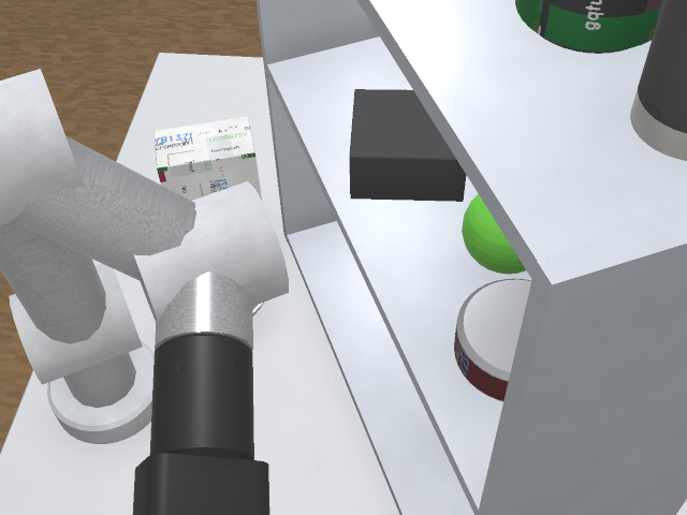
The distance from the camera to the spot at (677, 366) is 449 mm.
The distance from the camera to the box at (399, 150) is 681 mm.
The distance from the camera to the spot at (526, 114) is 410 mm.
The distance from the camera to the spot at (62, 372) is 777 mm.
The distance from the camera to the spot at (419, 400) is 879 mm.
The distance from the camera to the spot at (481, 224) is 628 mm.
Comparing how far the spot at (196, 306) and the spot at (572, 388) are from the camera, the nearer is the spot at (572, 388).
